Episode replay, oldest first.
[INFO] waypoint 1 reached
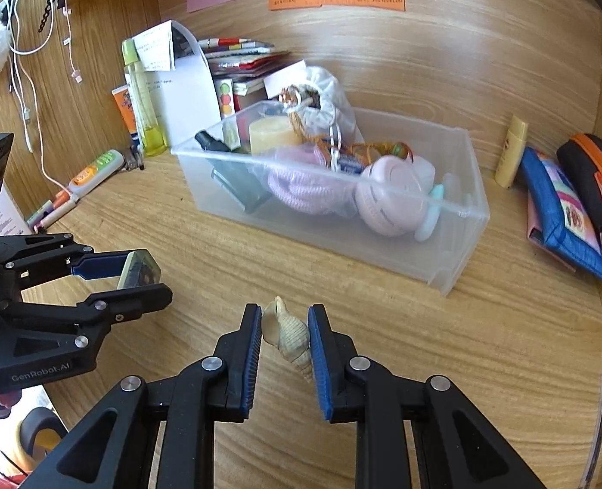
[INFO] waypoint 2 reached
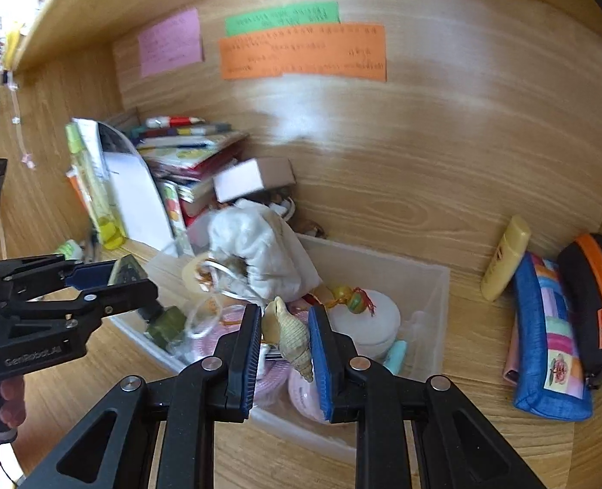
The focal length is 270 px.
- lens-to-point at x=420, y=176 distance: 27 centimeters
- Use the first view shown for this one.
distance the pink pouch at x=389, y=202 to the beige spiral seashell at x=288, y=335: 10 centimeters
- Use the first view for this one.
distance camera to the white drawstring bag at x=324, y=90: 19 centimeters
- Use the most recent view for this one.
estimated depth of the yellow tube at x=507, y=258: 22 centimeters
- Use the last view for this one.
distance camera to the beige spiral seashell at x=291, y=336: 11 centimeters
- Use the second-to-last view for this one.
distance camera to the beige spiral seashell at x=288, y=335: 11 centimeters
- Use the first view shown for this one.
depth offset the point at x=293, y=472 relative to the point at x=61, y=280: -9 centimeters
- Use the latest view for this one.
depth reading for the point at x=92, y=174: 29 centimeters
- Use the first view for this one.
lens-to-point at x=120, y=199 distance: 30 centimeters
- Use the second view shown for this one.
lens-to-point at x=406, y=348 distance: 20 centimeters
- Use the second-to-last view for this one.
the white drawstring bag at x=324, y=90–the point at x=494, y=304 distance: 22 centimeters
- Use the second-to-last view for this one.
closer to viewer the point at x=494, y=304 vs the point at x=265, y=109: the point at x=494, y=304
